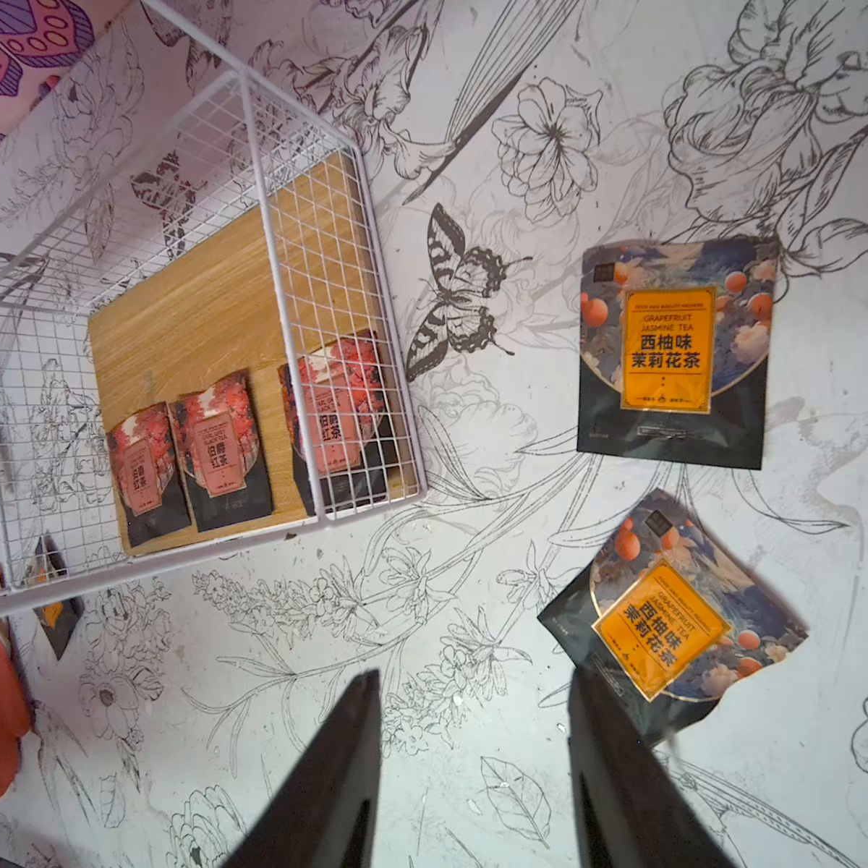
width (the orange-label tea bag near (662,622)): 49 mm
